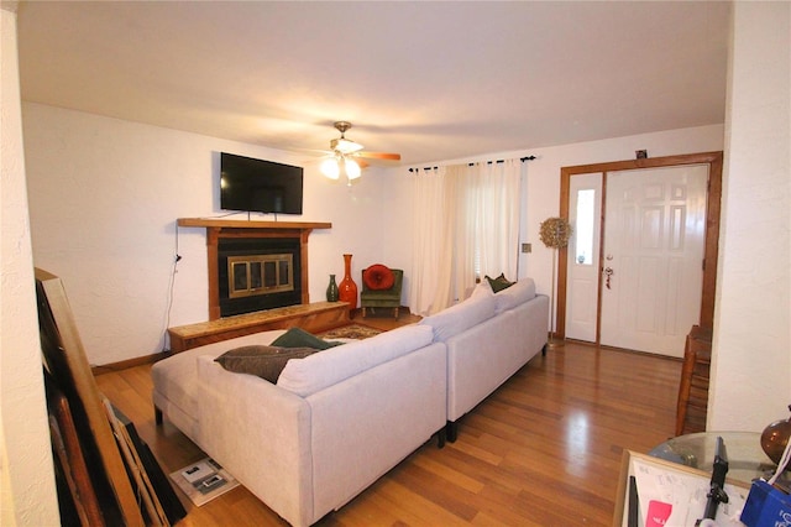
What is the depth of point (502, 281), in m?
4.107
